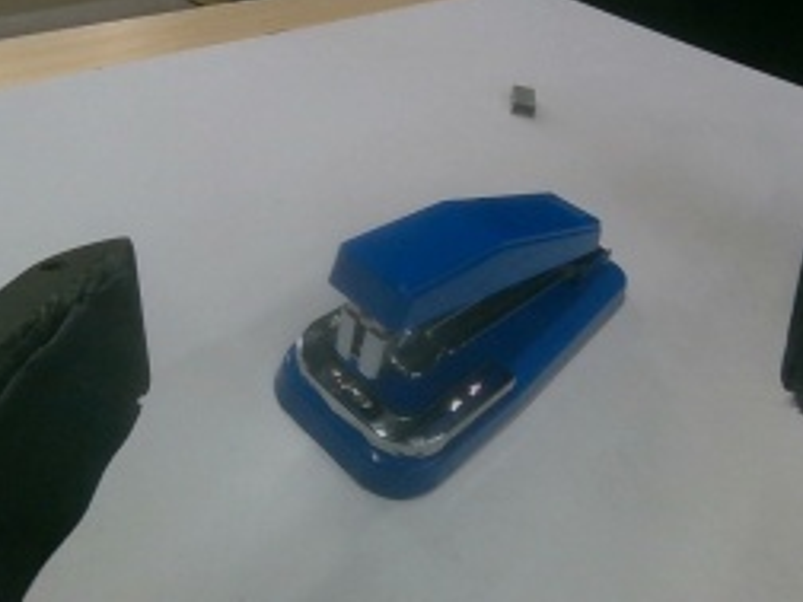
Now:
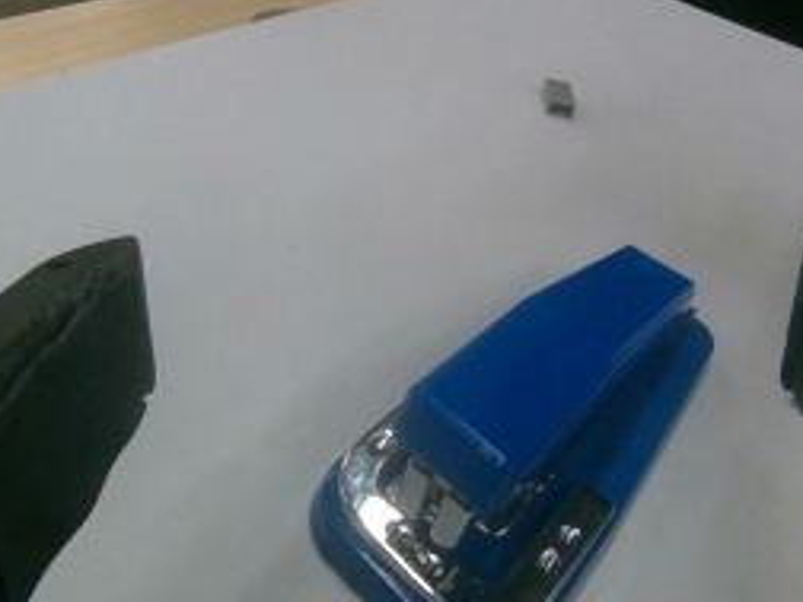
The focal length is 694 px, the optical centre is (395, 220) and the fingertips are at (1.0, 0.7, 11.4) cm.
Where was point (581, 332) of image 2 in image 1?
[481, 225]
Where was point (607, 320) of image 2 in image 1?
[506, 223]
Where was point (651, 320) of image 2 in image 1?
[547, 232]
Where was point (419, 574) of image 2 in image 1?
[349, 403]
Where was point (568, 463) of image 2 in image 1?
[479, 339]
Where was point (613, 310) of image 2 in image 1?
[514, 220]
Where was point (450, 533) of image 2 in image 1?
[372, 365]
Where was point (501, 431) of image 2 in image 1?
[404, 270]
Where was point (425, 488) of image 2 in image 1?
[353, 331]
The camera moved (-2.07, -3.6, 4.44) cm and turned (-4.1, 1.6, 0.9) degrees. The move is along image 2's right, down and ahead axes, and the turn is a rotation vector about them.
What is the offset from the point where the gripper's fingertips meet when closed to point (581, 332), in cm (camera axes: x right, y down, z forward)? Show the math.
Same point in image 1: (481, 225)
Lens distortion: small
With the camera's turn undone = (481, 225) rotated by (4.1, -1.6, -0.9) degrees = (461, 174)
Shift in y = 174 − 332 = -158 px
Pixels from centre = 174 − 220 = -46 px
Depth = (focal length × move down − pixels from centre × move ahead) ÷ shift = (694 × (-3.6) − (-46) × 4.44) ÷ (-158) = (-2498.4 − (-204.24)) ÷ (-158) = -2294.16 ÷ (-158) = 14.5 cm
Right of the camera = (x − centre x) × depth ÷ focal length = (581 − 395) × 14.5 ÷ 694 = 3.9 cm
Down from the camera = (y − centre y) × depth ÷ focal length = (332 − 220) × 14.5 ÷ 694 = 2.3 cm
Offset = (right, down, depth) − fingertips = (3.9, 2.3, 14.5) − (1.0, 0.7, 11.4) = (2.9, 1.6, 3.1) cm
Between the fingers? no
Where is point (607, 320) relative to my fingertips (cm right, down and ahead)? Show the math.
Same point in image 1: (506, 223)
Lens distortion: small
With the camera's turn undone = (506, 223) rotated by (4.1, -1.6, -0.9) degrees = (486, 172)
Shift in y = 172 − 320 = -148 px
Pixels from centre = 172 − 220 = -48 px
Depth = (focal length × move down − pixels from centre × move ahead) ÷ shift = (694 × (-3.6) − (-48) × 4.44) ÷ (-148) = (-2498.4 − (-213.12)) ÷ (-148) = -2285.28 ÷ (-148) = 15.4 cm
Right of the camera = (x − centre x) × depth ÷ focal length = (607 − 395) × 15.4 ÷ 694 = 4.7 cm
Down from the camera = (y − centre y) × depth ÷ focal length = (320 − 220) × 15.4 ÷ 694 = 2.2 cm
Offset = (right, down, depth) − fingertips = (4.7, 2.2, 15.4) − (1.0, 0.7, 11.4) = (3.7, 1.5, 4.0) cm
Between the fingers? no
